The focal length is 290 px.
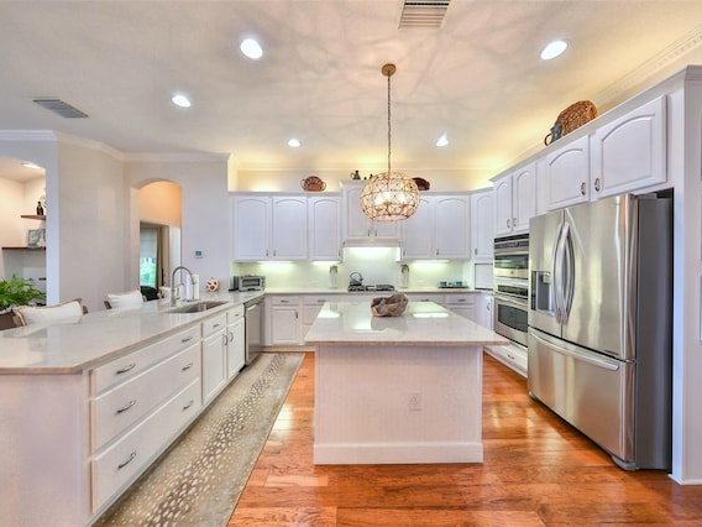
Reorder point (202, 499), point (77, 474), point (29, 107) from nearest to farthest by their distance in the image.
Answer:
point (77, 474), point (202, 499), point (29, 107)

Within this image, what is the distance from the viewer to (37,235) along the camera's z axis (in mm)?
4463

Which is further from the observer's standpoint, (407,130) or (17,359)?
(407,130)

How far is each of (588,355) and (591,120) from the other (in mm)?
1902

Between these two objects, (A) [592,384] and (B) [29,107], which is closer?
(A) [592,384]

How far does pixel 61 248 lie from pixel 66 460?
3.47 meters

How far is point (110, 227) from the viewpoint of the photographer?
166 inches

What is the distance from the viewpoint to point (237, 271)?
15.8 ft

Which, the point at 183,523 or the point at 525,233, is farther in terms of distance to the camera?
the point at 525,233

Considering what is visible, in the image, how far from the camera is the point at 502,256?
11.9 ft

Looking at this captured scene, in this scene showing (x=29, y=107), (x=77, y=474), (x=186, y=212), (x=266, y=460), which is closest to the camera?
(x=77, y=474)

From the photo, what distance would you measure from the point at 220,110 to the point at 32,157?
2.68 metres

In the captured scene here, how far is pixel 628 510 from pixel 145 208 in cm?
714

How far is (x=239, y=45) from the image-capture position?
213cm

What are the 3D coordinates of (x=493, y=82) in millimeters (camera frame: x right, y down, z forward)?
(1271, -1613, 2594)

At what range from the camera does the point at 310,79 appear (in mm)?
2526

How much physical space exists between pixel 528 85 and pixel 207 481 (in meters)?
3.99

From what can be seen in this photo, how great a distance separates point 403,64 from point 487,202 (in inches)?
103

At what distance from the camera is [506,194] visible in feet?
12.0

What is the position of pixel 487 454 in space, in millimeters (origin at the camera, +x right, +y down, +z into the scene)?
(959, 1340, 2046)

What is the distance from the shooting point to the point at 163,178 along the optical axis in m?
4.44

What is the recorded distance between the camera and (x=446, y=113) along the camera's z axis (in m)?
3.13

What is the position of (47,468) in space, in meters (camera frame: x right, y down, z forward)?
(-1.42, 0.96, 1.35)
